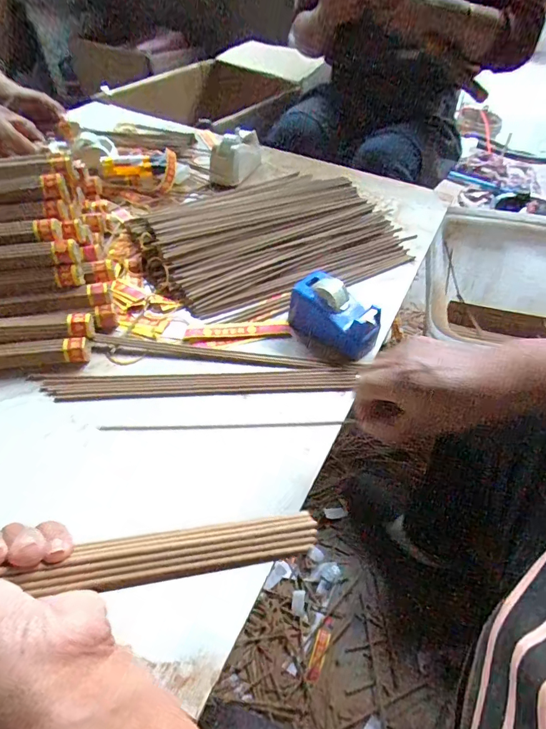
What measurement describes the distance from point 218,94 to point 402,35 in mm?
646

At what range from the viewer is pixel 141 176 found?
68.0 centimetres

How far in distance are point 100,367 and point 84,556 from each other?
0.890 ft

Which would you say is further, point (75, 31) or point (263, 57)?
point (75, 31)

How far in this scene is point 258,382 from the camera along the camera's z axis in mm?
448

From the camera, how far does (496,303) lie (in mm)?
1012

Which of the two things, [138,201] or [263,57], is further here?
[263,57]

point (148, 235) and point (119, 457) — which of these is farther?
point (148, 235)

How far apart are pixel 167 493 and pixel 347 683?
493mm

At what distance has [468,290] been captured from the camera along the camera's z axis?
3.328 feet

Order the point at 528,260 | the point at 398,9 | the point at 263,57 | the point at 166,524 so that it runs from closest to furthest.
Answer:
the point at 166,524 → the point at 398,9 → the point at 528,260 → the point at 263,57

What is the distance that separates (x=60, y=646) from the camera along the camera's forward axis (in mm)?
179

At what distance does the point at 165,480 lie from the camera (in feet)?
1.239

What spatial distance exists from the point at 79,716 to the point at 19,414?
1.015 ft

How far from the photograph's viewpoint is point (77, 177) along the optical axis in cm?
52.1

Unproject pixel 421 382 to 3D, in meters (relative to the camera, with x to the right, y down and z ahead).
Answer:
(0.103, 0.013, 0.300)

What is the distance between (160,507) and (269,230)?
0.388 m

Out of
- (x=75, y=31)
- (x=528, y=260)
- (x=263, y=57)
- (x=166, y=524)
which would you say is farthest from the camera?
(x=75, y=31)

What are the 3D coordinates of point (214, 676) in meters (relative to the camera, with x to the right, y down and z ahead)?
(-0.038, 0.205, 0.285)

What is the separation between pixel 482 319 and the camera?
0.996 metres

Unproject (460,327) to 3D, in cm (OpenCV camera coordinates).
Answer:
(41.9, -8.3, 96.9)

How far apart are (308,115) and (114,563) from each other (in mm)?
1005

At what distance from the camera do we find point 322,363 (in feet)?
1.509
